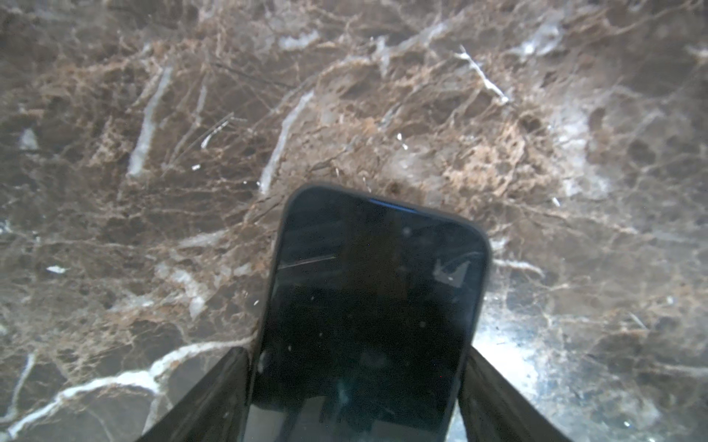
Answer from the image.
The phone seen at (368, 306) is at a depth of 90 mm.
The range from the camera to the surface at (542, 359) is 96 mm.
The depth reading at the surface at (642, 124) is 90 mm.
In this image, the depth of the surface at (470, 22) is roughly 90 mm.
